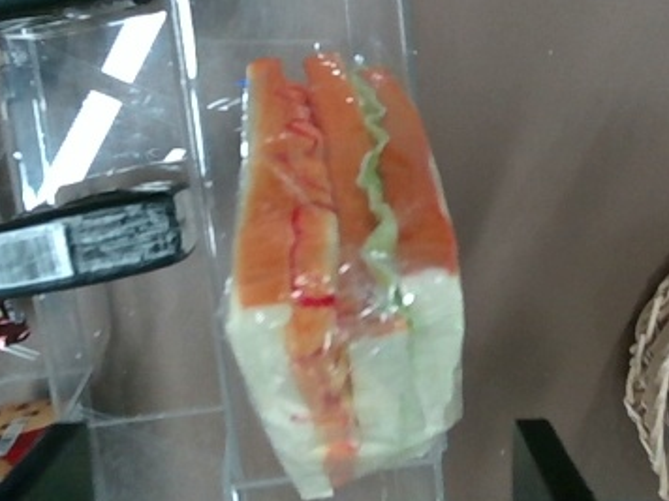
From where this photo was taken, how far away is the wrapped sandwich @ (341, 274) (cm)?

approx. 14.9 centimetres

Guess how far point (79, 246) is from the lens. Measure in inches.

approx. 9.9 inches

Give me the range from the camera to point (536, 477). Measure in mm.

approx. 119 millimetres

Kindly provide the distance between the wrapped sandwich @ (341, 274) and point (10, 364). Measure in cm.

approx. 30.7 centimetres

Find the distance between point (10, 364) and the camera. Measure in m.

approx. 0.396 metres

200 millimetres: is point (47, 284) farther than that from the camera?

yes

